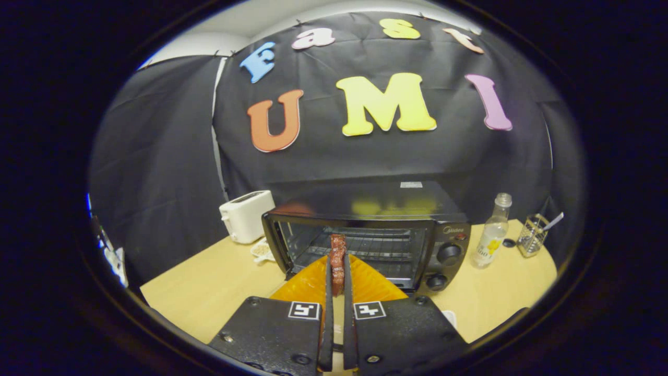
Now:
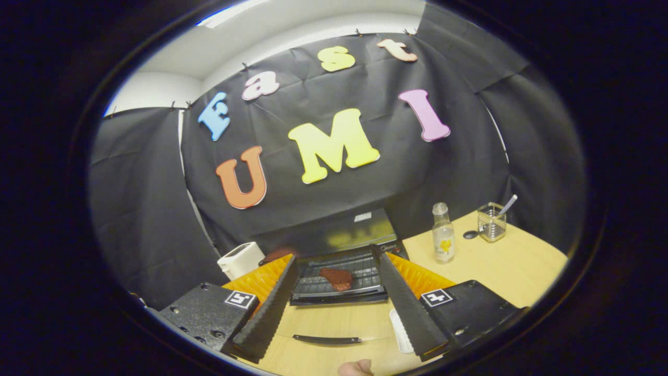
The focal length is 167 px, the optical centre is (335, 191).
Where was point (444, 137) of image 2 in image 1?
[505, 131]
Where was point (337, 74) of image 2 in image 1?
[399, 42]
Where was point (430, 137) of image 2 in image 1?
[493, 125]
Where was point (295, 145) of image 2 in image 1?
[342, 94]
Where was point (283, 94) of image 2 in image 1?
[338, 47]
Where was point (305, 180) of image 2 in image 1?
[345, 132]
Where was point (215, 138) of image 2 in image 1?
[254, 80]
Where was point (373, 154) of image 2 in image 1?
[430, 122]
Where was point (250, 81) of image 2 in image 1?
[303, 34]
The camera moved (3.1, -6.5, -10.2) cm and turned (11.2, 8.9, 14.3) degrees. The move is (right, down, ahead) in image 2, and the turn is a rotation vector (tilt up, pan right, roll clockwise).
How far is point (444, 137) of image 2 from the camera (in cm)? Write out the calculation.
Same point in image 1: (505, 131)
Lens distortion: too large to triangulate
Depth ≈ 61.9 cm
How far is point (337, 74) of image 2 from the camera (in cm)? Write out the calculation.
Same point in image 1: (399, 42)
Lens distortion: too large to triangulate
Depth ≈ 66.6 cm
